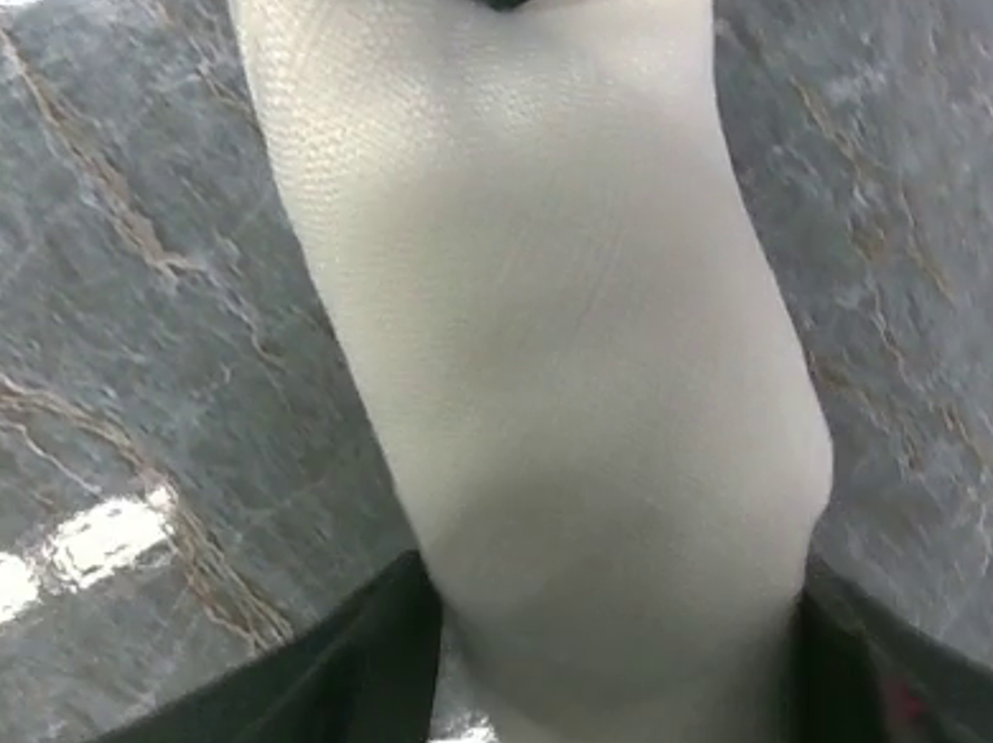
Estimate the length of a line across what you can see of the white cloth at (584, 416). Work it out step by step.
True size ≈ 5.5 cm
Opposite edges: (390, 466), (802, 361)
Size in pixels = √((802 − 390)² + (466 − 361)²) = 425 px
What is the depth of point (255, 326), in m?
0.137
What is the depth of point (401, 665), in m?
0.122
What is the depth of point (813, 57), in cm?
15.0
